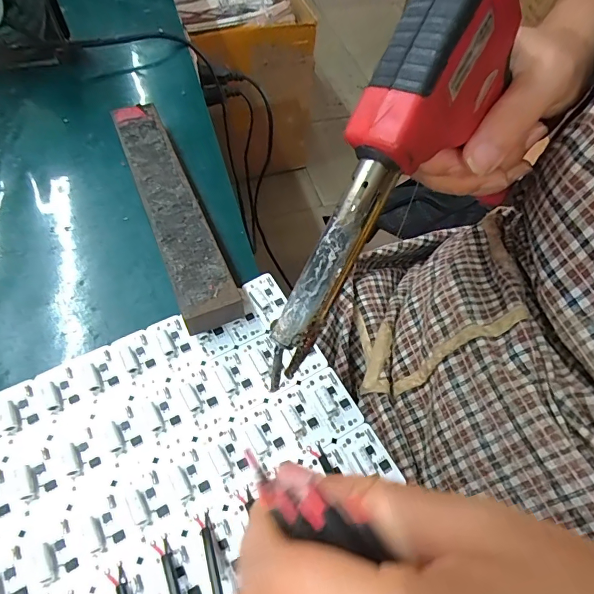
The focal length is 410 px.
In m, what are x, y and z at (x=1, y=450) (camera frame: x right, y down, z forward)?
(-0.139, 0.073, 0.194)

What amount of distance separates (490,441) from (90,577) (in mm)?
203

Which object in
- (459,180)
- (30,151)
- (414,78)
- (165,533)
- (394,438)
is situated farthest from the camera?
(30,151)

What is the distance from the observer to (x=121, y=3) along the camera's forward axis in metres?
0.43

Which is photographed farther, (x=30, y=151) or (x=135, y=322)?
(x=30, y=151)

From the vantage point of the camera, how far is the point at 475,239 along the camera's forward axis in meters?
0.29

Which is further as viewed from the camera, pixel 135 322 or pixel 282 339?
pixel 135 322

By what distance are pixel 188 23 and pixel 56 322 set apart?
0.95 meters

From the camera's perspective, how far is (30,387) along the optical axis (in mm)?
210

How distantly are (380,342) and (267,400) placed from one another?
11.6 centimetres

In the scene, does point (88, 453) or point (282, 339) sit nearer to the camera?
point (282, 339)

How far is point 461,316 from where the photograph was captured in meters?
0.26

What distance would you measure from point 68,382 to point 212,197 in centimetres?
14.9

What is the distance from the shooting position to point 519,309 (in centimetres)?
23.5

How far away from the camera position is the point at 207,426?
20.6cm

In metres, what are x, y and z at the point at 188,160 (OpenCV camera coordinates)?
(-0.079, -0.100, 0.302)

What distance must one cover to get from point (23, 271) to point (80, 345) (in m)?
0.07

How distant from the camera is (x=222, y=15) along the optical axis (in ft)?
3.29

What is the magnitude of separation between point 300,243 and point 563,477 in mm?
1110

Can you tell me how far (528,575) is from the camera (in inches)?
3.39

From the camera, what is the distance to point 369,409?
27.8 centimetres

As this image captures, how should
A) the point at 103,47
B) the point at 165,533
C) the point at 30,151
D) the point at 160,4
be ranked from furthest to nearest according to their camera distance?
the point at 160,4
the point at 103,47
the point at 30,151
the point at 165,533

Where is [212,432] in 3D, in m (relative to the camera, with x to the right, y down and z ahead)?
(-0.042, 0.067, 0.205)
